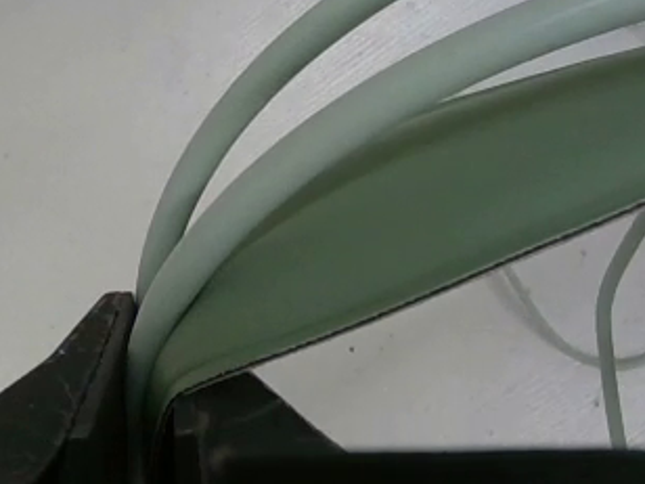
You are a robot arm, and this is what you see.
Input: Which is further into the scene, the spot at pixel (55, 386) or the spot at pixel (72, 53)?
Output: the spot at pixel (72, 53)
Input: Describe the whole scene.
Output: Black gripper fingers at the bottom left hold a wide, curved green strip and two pale, rounded tube-like pieces that arc up to the right. A thin pale cord hangs and loops at the right. The background is a plain whitish surface.
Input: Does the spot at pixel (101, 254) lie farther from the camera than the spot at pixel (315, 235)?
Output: yes
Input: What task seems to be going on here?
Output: Gripping a curved, band-like object
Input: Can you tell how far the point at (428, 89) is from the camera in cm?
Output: approximately 10.1 centimetres
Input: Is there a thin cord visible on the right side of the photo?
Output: Yes, there is.
